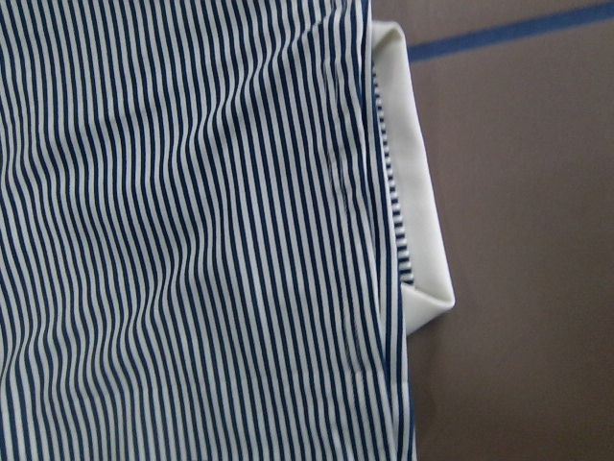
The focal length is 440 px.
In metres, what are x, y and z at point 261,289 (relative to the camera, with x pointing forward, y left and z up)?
(0.252, 0.027, -0.034)

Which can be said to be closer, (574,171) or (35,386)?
(574,171)

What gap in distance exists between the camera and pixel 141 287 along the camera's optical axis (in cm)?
26.1

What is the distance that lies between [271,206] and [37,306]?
0.157m

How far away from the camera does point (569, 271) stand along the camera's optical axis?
0.246 meters

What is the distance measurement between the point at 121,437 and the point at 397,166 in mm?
227

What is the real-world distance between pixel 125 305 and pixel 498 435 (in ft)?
0.750

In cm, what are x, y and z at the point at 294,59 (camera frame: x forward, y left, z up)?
(24.2, 0.8, 9.3)

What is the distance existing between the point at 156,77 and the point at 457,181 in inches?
7.21

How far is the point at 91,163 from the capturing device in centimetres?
26.3

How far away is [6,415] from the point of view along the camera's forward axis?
0.887 ft

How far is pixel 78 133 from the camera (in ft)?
0.864

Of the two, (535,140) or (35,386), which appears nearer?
(535,140)

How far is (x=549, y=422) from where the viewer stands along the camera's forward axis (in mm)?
249

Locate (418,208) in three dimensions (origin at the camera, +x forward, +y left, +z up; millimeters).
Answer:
(248, -62, 11)

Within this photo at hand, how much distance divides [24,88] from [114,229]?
102 millimetres

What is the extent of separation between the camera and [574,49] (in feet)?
0.798

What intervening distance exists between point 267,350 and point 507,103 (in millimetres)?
193

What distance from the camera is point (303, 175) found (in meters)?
0.250

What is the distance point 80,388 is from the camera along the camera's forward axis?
265 millimetres

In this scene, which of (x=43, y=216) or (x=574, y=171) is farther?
(x=43, y=216)
